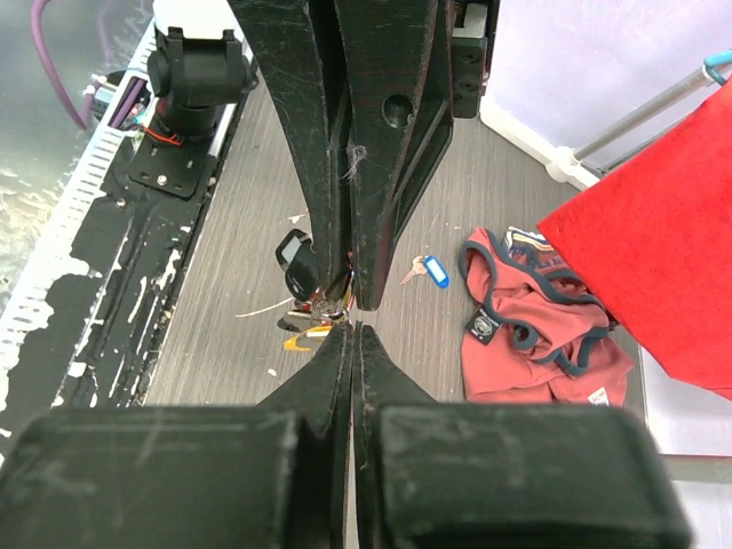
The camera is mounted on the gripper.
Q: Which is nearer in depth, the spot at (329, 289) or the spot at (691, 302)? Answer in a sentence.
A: The closer one is the spot at (329, 289).
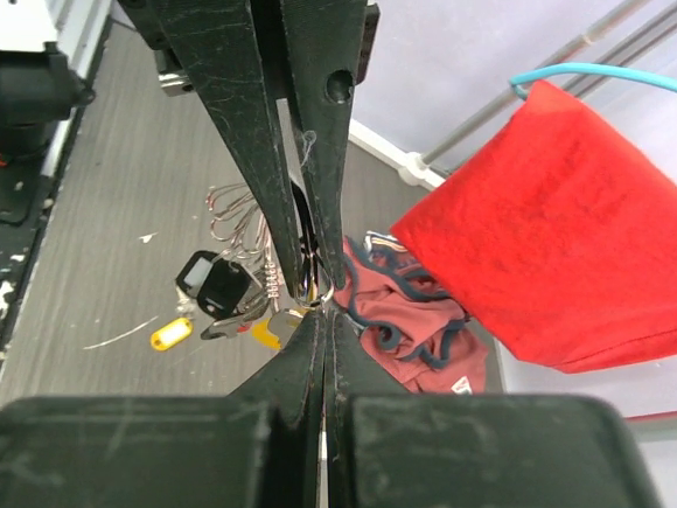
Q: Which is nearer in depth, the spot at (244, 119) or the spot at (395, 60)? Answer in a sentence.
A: The closer one is the spot at (244, 119).
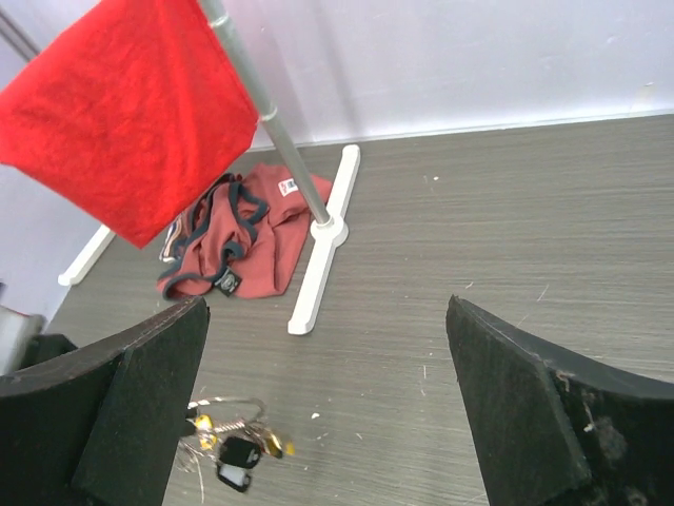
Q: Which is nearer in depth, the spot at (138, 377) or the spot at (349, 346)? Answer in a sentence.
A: The closer one is the spot at (138, 377).
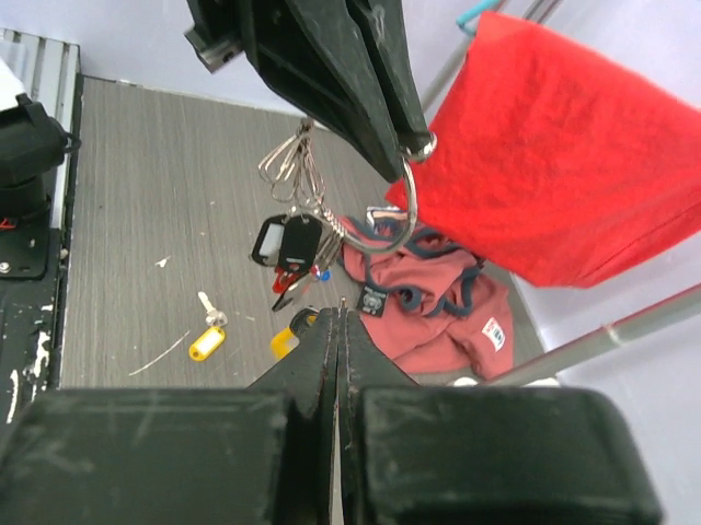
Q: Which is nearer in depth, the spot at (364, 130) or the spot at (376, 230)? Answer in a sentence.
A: The closer one is the spot at (364, 130).
